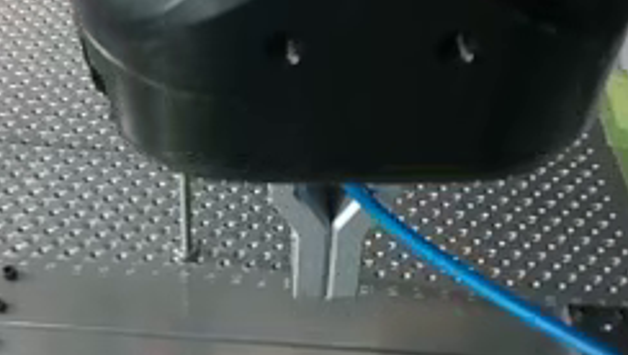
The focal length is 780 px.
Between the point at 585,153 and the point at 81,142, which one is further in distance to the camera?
the point at 585,153

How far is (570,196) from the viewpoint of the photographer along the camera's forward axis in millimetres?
692

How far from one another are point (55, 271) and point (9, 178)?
0.110 m

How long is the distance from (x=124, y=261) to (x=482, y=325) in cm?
27.3

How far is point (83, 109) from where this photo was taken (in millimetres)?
707

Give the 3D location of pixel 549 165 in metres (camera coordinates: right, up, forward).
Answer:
(0.210, 0.010, 0.720)

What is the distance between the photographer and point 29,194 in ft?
2.053

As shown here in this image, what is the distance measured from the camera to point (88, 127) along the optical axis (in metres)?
0.691

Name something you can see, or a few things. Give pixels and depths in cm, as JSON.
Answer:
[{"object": "perforated metal table", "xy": [32, 70], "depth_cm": 73.9}]

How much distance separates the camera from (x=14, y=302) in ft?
1.800

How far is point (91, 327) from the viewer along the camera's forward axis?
0.541 metres

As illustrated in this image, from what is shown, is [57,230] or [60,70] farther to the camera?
[60,70]

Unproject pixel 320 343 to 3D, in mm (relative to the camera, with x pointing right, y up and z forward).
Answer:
(5, -119, 554)

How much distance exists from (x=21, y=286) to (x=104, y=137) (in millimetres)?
172

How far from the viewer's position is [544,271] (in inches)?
24.69

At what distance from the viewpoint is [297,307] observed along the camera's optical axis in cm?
57.4

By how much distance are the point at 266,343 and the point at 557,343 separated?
212mm

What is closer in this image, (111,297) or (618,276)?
(111,297)
